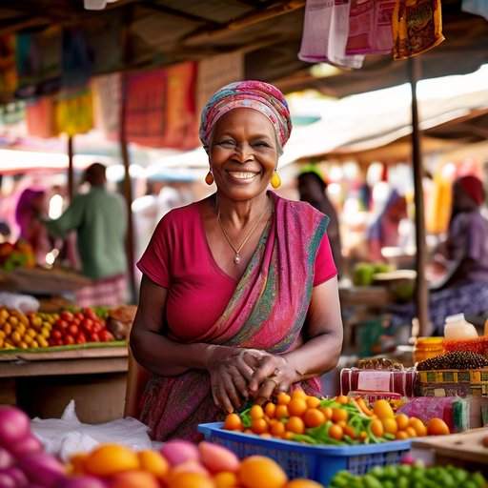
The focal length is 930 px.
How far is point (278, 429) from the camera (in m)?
2.33
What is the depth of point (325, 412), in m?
2.32
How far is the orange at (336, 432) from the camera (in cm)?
222.3
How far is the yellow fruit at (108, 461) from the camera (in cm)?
176.2
